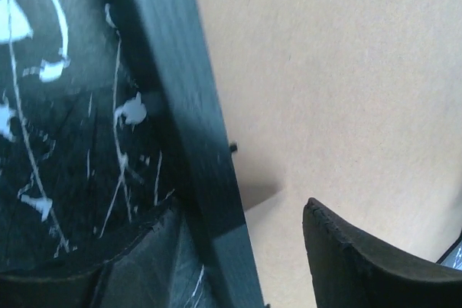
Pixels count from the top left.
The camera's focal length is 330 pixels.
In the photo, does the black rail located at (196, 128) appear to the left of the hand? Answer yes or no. Yes
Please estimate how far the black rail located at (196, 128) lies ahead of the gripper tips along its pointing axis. Approximately 0.5 centimetres.
